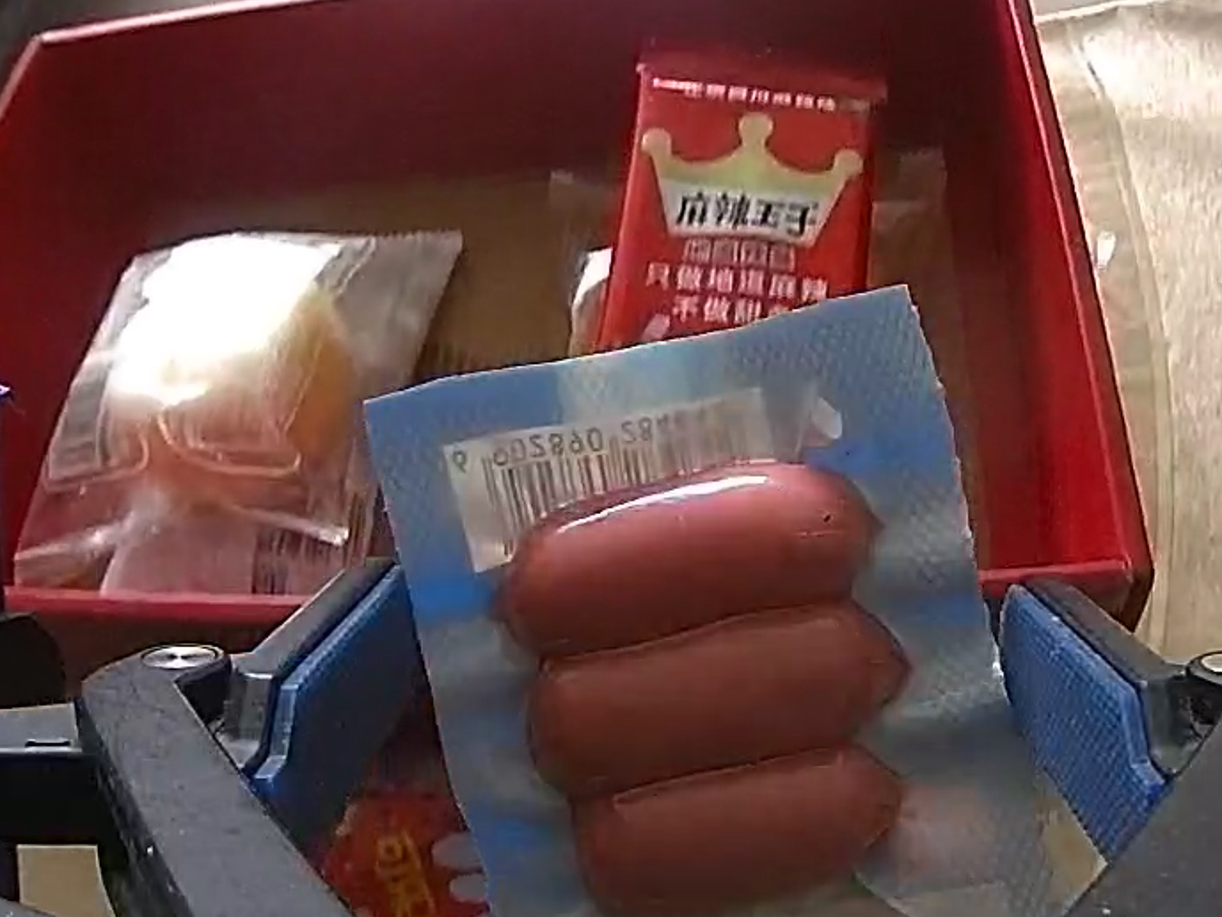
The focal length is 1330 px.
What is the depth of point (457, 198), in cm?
37.2
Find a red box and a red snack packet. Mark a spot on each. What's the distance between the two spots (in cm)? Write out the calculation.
Red box: pixel (134, 137), depth ≈ 36.7 cm
Red snack packet: pixel (745, 192), depth ≈ 29.8 cm
Difference across the image ≈ 18.2 cm
Depth difference = 36.7 - 29.8 = 6.9 cm
Total distance = sqrt(difference across the image^2 + depth difference^2) = sqrt(18.2^2 + 6.9^2) = 19.5 cm
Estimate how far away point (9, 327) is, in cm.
32.1
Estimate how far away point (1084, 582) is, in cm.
21.5
